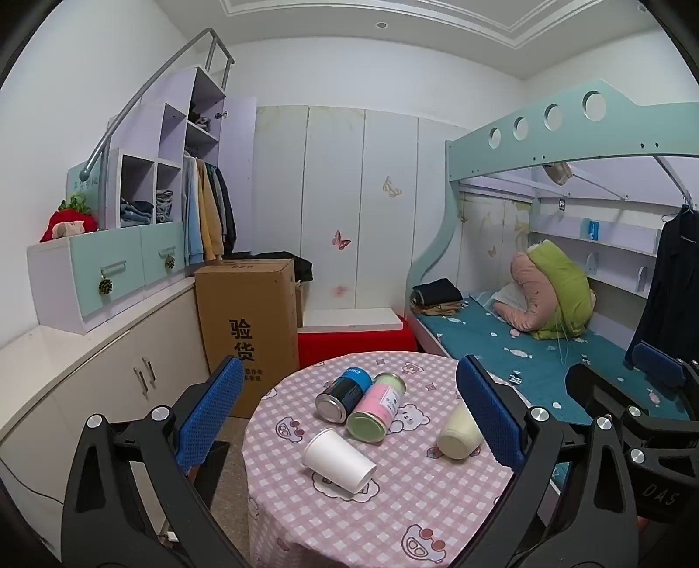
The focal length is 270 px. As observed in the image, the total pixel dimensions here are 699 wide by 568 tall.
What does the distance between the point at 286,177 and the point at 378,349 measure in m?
1.271

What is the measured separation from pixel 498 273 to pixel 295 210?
168.1 centimetres

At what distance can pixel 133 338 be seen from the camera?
0.631 m

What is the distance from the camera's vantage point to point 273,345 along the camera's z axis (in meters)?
1.183

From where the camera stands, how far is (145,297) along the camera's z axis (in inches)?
32.93

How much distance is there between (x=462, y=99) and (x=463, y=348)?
6.224ft

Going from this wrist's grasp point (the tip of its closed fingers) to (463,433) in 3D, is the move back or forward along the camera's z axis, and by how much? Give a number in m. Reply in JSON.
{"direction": "forward", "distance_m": 0.187}

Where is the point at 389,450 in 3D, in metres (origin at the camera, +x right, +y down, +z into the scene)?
(0.062, 0.272, 0.366)

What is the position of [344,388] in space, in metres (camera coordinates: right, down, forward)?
(-0.009, 0.188, 0.445)

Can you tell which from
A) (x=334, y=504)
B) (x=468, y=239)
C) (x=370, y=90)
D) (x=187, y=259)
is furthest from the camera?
(x=468, y=239)

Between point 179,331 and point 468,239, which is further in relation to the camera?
point 468,239

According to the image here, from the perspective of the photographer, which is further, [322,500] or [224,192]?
[224,192]

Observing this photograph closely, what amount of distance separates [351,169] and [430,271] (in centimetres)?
92.8

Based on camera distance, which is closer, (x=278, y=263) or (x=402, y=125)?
(x=278, y=263)

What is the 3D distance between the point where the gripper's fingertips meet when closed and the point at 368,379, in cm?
39.6

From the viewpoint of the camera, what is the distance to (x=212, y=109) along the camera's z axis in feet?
4.588

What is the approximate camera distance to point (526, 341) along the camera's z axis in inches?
50.27

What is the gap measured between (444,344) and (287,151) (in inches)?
61.14

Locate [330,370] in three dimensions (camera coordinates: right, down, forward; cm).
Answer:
(-4.7, 21.0, 60.8)

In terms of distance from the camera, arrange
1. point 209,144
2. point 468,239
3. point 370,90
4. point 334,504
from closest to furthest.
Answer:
1. point 334,504
2. point 209,144
3. point 370,90
4. point 468,239

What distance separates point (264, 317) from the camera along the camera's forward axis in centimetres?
114.1

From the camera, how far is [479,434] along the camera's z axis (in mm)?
322

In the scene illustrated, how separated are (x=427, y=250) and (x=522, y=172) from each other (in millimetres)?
1135

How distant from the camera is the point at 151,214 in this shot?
86.9 cm

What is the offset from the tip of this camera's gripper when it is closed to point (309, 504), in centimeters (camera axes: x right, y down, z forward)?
(-5.4, 26.1, 13.0)

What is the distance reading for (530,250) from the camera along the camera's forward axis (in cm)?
150.5

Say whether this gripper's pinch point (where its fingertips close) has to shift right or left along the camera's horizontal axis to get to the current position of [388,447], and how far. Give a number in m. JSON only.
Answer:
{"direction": "right", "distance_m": 0.063}
